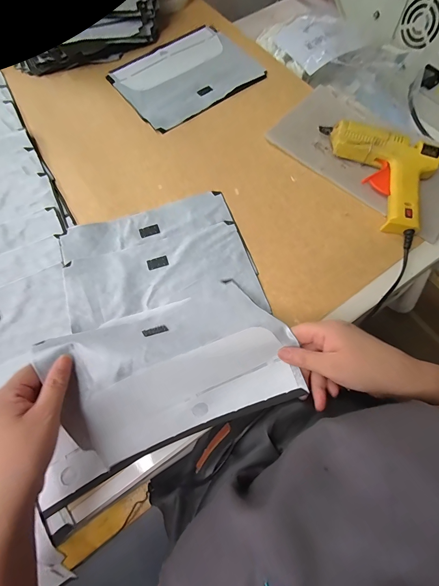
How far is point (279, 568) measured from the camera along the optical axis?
0.17 meters

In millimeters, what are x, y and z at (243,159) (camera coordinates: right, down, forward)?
(40, -221, 493)

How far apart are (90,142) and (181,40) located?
0.31 metres

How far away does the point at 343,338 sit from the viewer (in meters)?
0.30

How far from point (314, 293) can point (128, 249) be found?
0.27 meters

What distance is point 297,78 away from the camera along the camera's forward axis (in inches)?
21.91

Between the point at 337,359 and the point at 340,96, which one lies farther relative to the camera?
the point at 340,96

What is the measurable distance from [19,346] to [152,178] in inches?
12.18

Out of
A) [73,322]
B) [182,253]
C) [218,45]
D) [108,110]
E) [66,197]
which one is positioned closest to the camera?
[73,322]

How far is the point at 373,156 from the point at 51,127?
1.775 ft

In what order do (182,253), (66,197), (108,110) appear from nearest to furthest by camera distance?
(182,253) → (66,197) → (108,110)

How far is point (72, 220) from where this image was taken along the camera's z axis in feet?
1.50

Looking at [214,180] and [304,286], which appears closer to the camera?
[304,286]

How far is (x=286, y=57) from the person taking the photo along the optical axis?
1.895ft

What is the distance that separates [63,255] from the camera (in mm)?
423

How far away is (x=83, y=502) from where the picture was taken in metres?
0.33

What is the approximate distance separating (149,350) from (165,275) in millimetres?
144

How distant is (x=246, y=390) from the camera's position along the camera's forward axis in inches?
12.94

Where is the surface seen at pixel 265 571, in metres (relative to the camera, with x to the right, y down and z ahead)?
(0.026, 0.156, 0.167)

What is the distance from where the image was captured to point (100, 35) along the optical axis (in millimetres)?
552

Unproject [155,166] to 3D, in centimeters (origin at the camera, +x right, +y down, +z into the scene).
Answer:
(-10.5, -20.9, 49.2)

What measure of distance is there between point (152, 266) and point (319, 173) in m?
0.30

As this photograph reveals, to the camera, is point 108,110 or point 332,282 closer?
point 332,282
